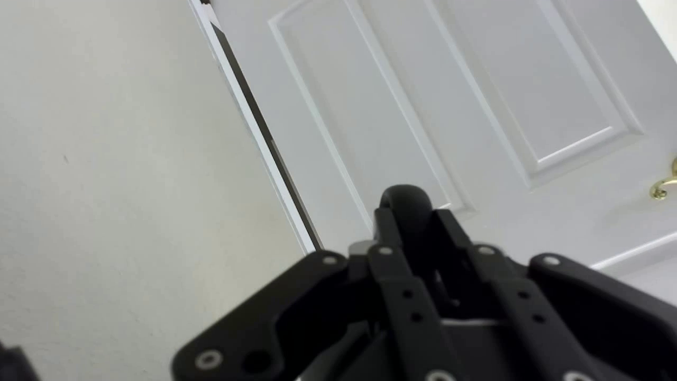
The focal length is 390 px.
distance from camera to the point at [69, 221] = 0.310 metres
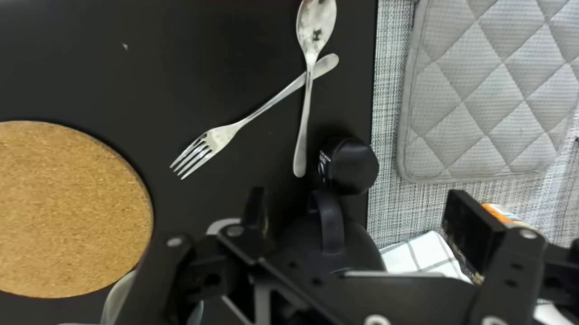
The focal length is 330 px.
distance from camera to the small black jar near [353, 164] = 0.305 metres
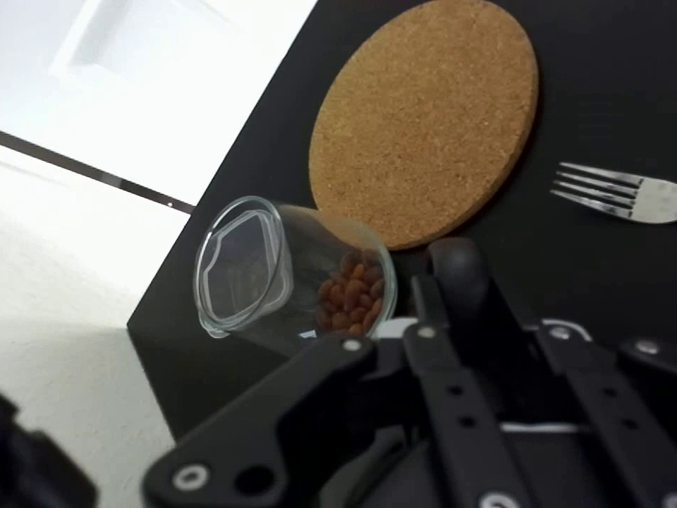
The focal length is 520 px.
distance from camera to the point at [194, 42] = 0.865 metres
